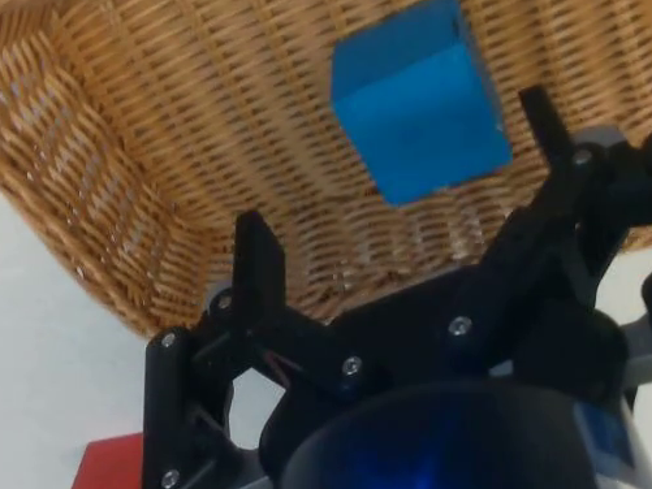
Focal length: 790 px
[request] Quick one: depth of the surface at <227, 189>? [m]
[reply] approx. 0.367 meters
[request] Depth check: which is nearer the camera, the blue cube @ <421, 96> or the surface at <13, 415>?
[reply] the blue cube @ <421, 96>
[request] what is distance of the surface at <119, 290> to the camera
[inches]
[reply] approx. 13.8 inches
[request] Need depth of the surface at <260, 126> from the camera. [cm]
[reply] approx. 34.6 centimeters
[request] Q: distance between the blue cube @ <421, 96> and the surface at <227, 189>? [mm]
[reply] approx. 121 millimeters
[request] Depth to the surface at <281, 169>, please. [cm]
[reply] approx. 35.9 centimeters
